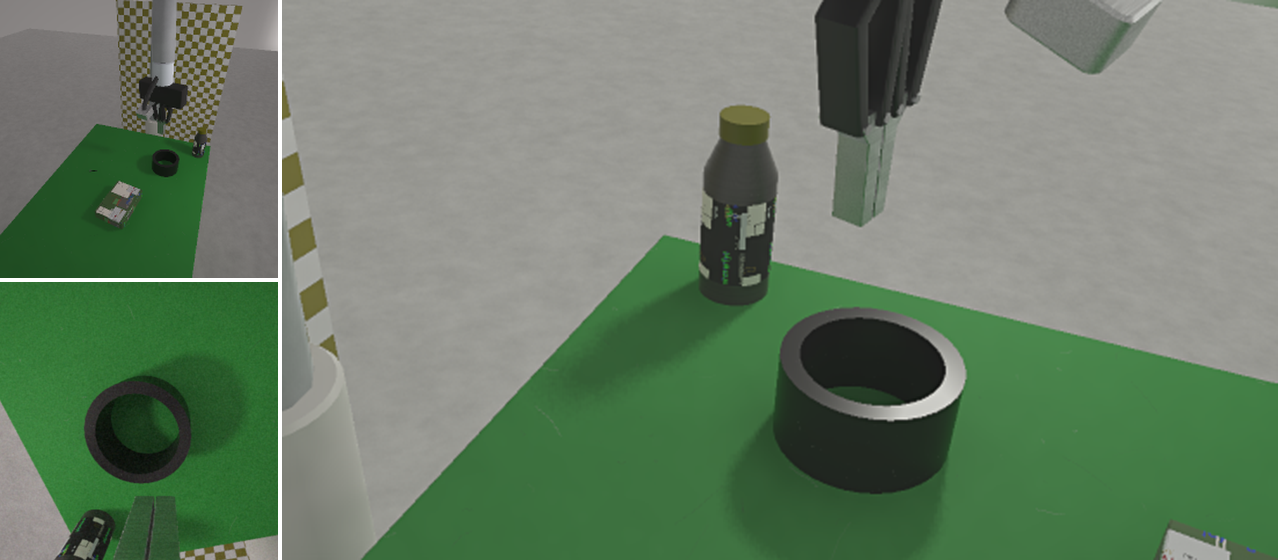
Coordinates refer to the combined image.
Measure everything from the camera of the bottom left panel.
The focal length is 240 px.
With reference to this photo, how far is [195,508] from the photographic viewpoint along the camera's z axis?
27.5 cm

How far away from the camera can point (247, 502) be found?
260 millimetres

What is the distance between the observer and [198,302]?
0.713 ft

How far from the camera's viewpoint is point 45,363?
0.263 metres

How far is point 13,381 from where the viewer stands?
27.5 centimetres

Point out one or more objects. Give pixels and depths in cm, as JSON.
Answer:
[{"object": "bottle", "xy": [78, 554], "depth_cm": 23.5}]

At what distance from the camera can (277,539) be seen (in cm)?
32.7

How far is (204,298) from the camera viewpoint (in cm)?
21.6

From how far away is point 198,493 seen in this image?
26.9cm
